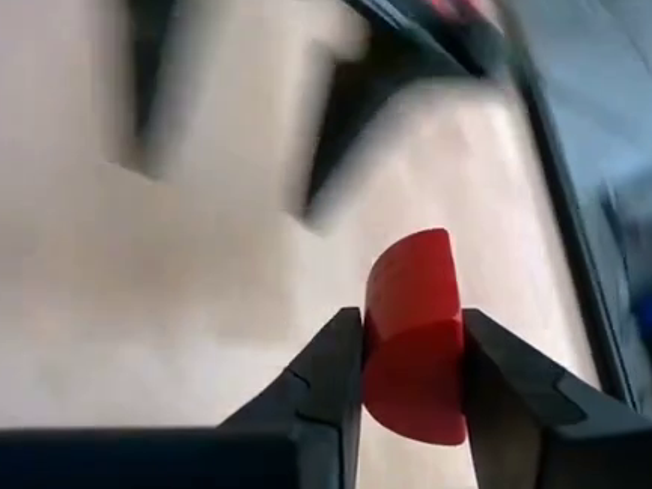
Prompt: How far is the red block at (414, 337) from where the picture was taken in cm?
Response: 8.7 cm

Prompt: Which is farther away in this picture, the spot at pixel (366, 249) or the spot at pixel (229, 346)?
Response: the spot at pixel (366, 249)

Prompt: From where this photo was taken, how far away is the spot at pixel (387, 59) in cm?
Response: 17.4 cm

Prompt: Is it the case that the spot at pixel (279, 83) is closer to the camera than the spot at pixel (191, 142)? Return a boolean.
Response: false

